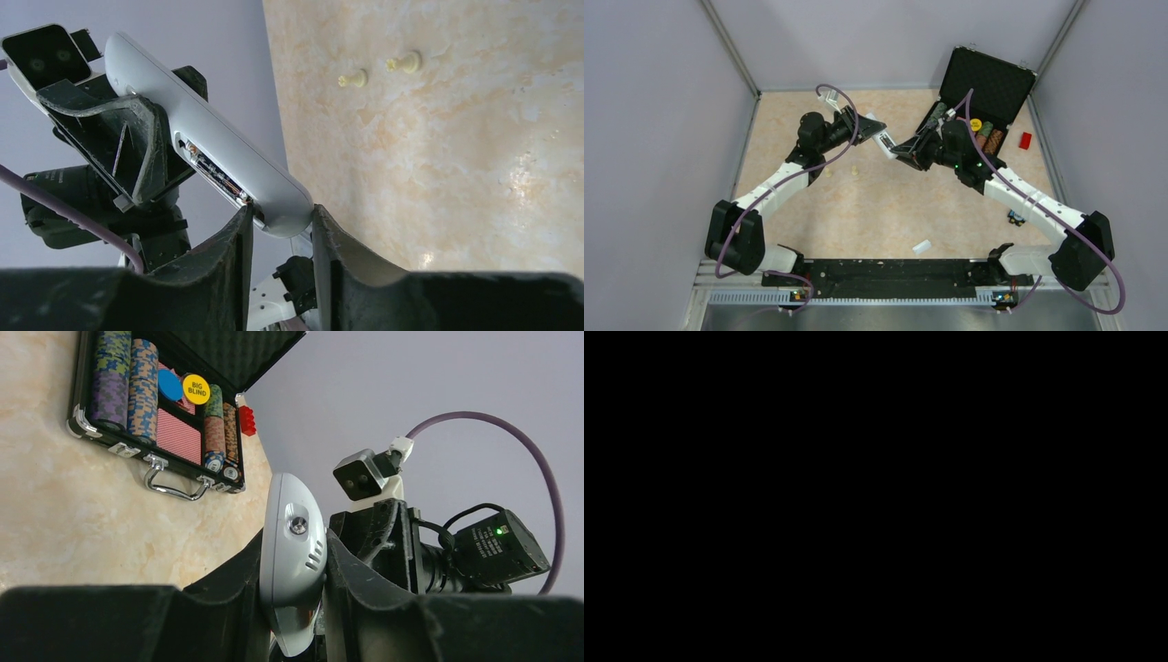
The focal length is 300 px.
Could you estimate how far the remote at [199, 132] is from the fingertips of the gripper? 5.5 centimetres
